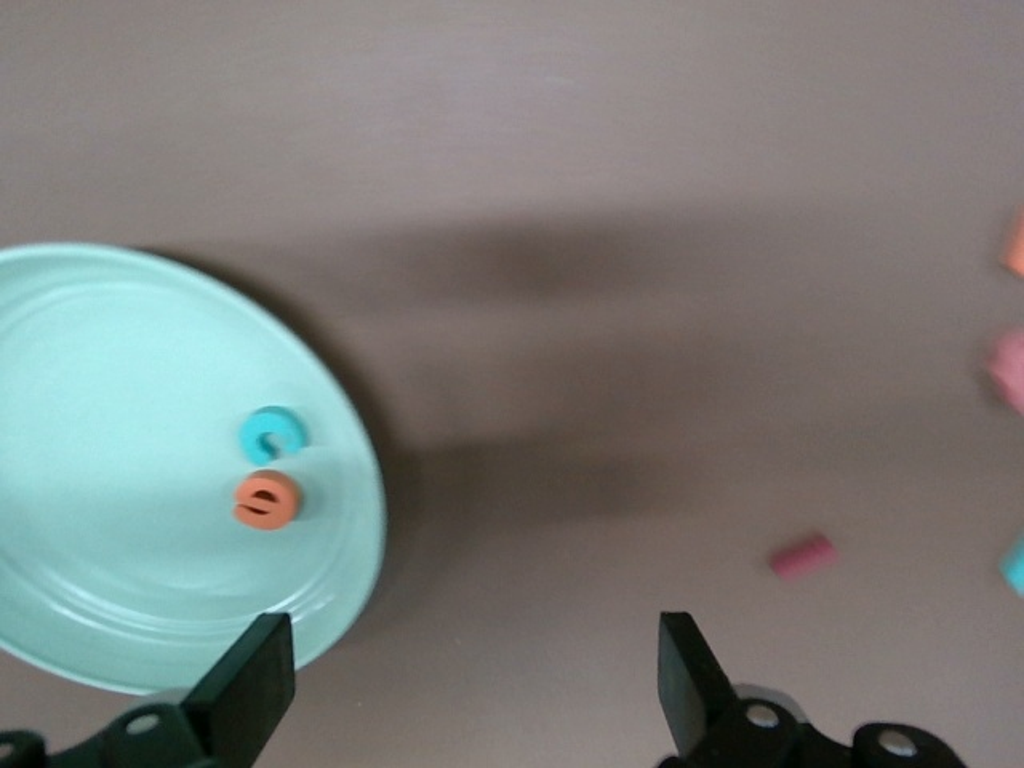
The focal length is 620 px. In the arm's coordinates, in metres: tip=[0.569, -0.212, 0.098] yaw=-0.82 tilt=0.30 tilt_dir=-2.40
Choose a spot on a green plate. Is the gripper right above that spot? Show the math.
Green plate: at (98, 530)
Where the gripper would land: (491, 448)
Gap right in the image ~ -0.168 m
Gap up in the image ~ -0.029 m
Image right, in the arm's axes = (cos(yaw), sin(yaw)) = (cos(-0.82), sin(-0.82)) = (0.682, -0.731)
Image up, in the arm's axes = (-sin(yaw), cos(yaw)) = (0.731, 0.682)
Move = gap right * image right + gap up * image up = -0.168 * (0.682, -0.731) + (-0.029) * (0.731, 0.682) = (-0.136, 0.103) m
Goal = tip + move = (0.569, -0.212) + (-0.136, 0.103) = (0.433, -0.109) m
Distance to move = sqrt((-0.136)**2 + 0.103**2) = 0.171 m
Lined up (within 0.02 m)? 0.171 >= 0.02, so no
